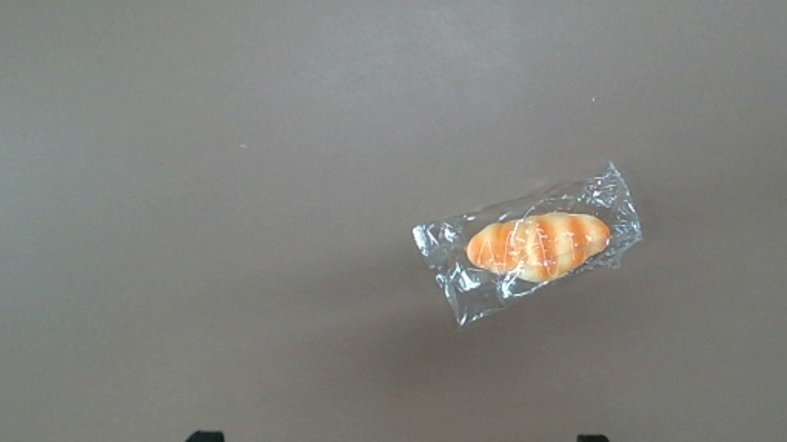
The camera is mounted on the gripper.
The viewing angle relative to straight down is 11 deg.
